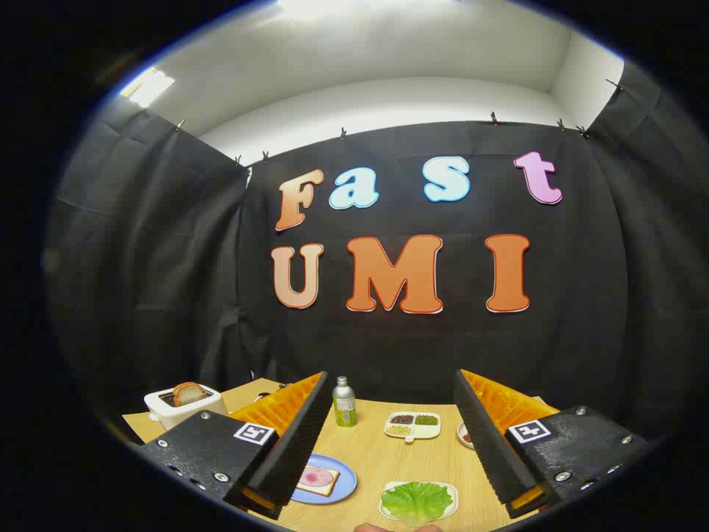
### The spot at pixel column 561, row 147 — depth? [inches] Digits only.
26.3

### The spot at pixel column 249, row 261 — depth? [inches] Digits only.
48.9

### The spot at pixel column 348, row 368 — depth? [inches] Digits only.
35.9

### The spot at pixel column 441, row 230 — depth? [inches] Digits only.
33.2

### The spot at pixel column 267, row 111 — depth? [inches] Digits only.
63.6

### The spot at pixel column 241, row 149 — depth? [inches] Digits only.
62.6

